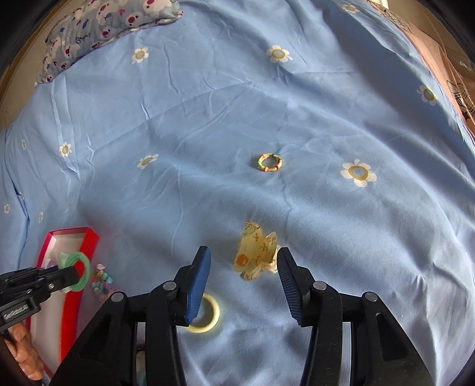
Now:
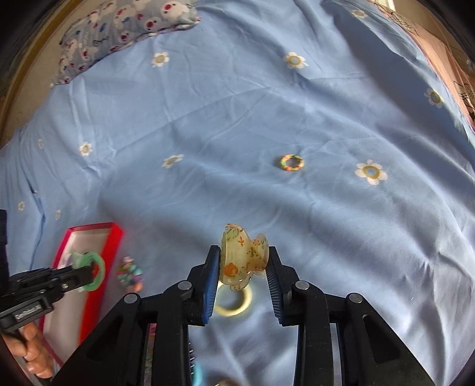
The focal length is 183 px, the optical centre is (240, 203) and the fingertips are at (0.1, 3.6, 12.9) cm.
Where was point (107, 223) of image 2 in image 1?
[83, 227]
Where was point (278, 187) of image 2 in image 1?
[253, 190]
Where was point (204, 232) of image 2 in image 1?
[174, 239]
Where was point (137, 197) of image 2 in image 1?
[112, 200]
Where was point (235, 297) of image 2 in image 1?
[203, 312]
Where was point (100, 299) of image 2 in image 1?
[77, 306]
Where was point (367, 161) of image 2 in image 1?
[354, 160]
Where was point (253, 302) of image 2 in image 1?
[222, 319]
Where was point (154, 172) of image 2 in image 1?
[129, 174]
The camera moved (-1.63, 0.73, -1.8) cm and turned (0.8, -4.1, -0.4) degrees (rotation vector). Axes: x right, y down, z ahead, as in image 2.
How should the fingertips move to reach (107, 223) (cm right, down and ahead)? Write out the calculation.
Match in image 1: (83, 227)
Lens distortion: too large to triangulate
Depth ≈ 24.3 cm
Right of the camera ≈ -22.3 cm
Down from the camera ≈ 3.3 cm
Offset = (right, down, depth) − fingertips = (-22.3, 3.3, 24.3) − (0.1, 3.6, 12.9) = (-22.4, -0.3, 11.4) cm
Between the fingers? no
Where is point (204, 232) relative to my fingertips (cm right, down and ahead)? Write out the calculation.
Match in image 1: (174, 239)
Lens distortion: too large to triangulate
Depth ≈ 19.2 cm
Right of the camera = (x − centre x) × depth / focal length = (204 − 240) × 19.2 / 183 = -3.8 cm
Down from the camera = (y − centre y) × depth / focal length = (232 − 203) × 19.2 / 183 = 3.0 cm
Offset = (right, down, depth) − fingertips = (-3.8, 3.0, 19.2) − (0.1, 3.6, 12.9) = (-3.9, -0.6, 6.3) cm
Between the fingers? no
